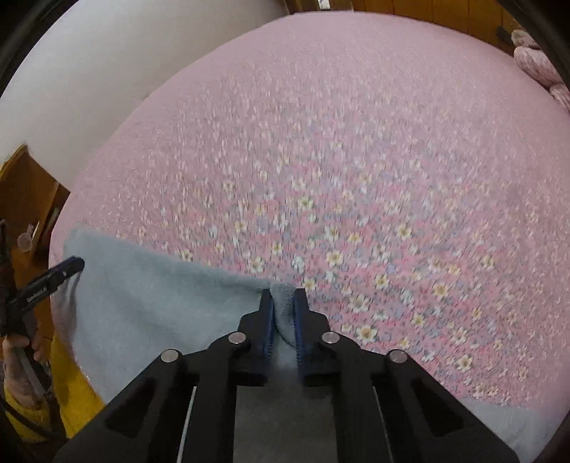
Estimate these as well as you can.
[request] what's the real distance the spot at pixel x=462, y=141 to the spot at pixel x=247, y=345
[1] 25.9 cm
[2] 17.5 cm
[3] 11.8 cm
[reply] 1
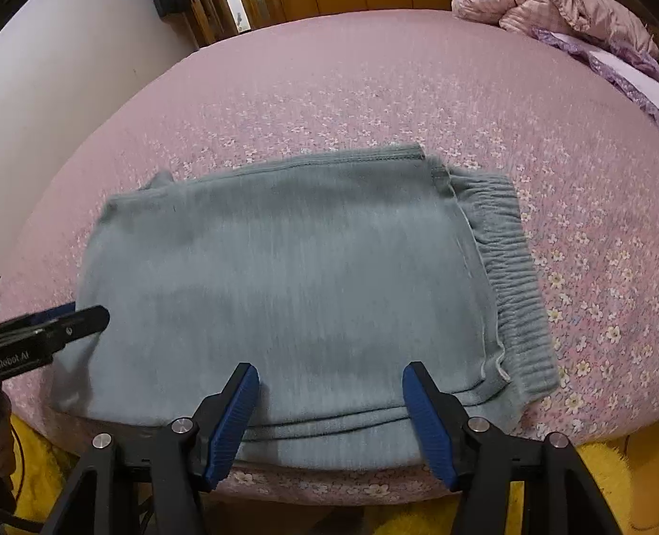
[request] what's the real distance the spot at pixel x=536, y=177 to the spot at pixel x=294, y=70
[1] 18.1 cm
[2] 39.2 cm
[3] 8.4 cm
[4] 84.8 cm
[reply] 2
